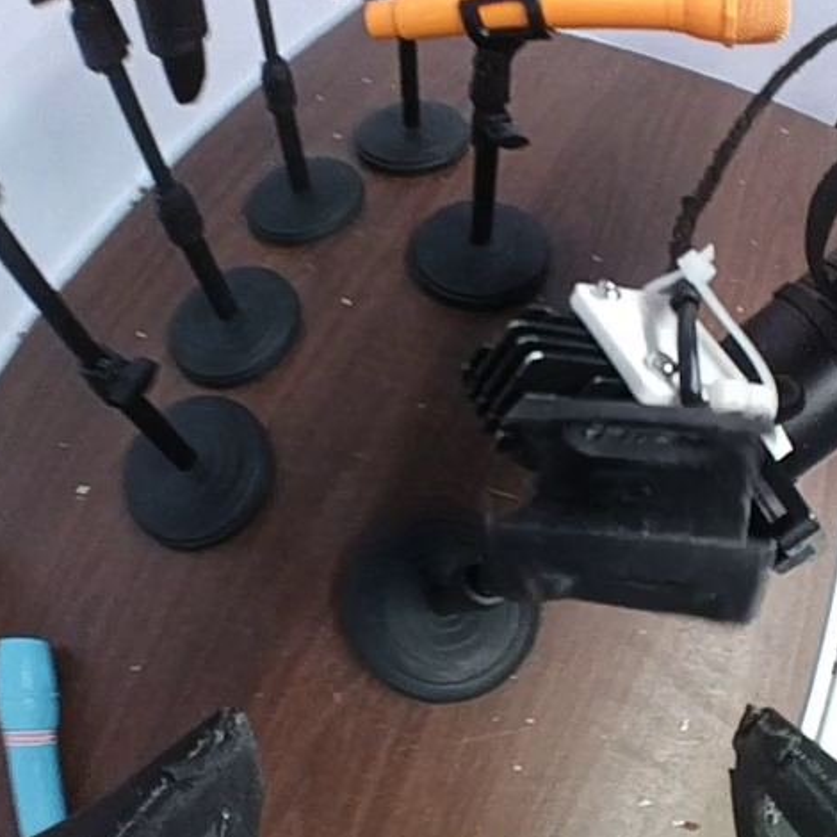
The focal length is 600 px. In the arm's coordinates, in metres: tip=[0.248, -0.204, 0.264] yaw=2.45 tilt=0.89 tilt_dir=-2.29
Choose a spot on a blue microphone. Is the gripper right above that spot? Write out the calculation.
Blue microphone: at (25, 693)
Where the gripper would land: (484, 728)
Error right in the image ≈ -0.293 m
Error up in the image ≈ -0.015 m (as if seen from straight overhead; perspective puts the point's pixel above the landing spot)
Image right, in the arm's axes = (cos(yaw), sin(yaw)) = (cos(2.45), sin(2.45)) = (-0.770, 0.638)
Image up, in the arm's axes = (-sin(yaw), cos(yaw)) = (-0.638, -0.770)
Move = error right × image right + error up × image up = -0.293 × (-0.770, 0.638) + (-0.015) × (-0.638, -0.770) = (0.235, -0.175) m
Target = tip + move = (0.248, -0.204) + (0.235, -0.175) = (0.483, -0.379) m
Length of the move = √(0.235² + (-0.175)²) = 0.293 m
Lined up (within 0.02 m)? 0.293 ≥ 0.02, so no
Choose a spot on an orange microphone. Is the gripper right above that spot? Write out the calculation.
Orange microphone: at (734, 20)
Where the gripper would land: (484, 728)
Error right in the image ≈ 0.116 m
Error up in the image ≈ 0.290 m
Image right, in the arm's axes = (cos(yaw), sin(yaw)) = (cos(2.45), sin(2.45)) = (-0.770, 0.638)
Image up, in the arm's axes = (-sin(yaw), cos(yaw)) = (-0.638, -0.770)
Move = error right × image right + error up × image up = 0.116 × (-0.770, 0.638) + 0.290 × (-0.638, -0.770) = (-0.274, -0.149) m
Target = tip + move = (0.248, -0.204) + (-0.274, -0.149) = (-0.026, -0.353) m
Length of the move = √((-0.274)² + (-0.149)²) = 0.312 m
Lined up (within 0.02 m)? 0.312 ≥ 0.02, so no
